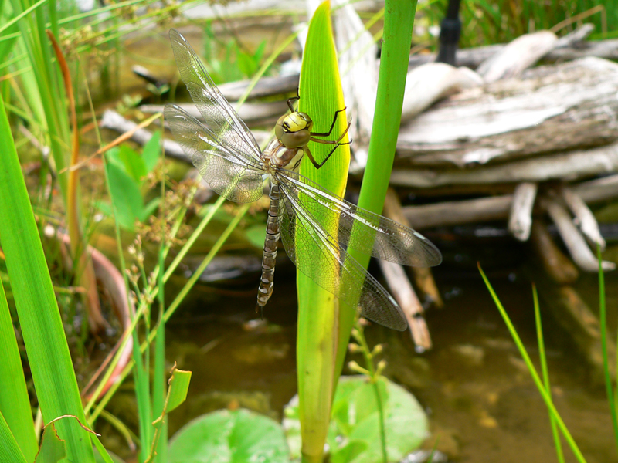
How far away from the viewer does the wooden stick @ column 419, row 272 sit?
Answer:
~29.7 cm.
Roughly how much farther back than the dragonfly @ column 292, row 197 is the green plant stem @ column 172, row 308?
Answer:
~3.5 cm.
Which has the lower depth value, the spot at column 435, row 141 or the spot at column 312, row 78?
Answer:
The spot at column 312, row 78.
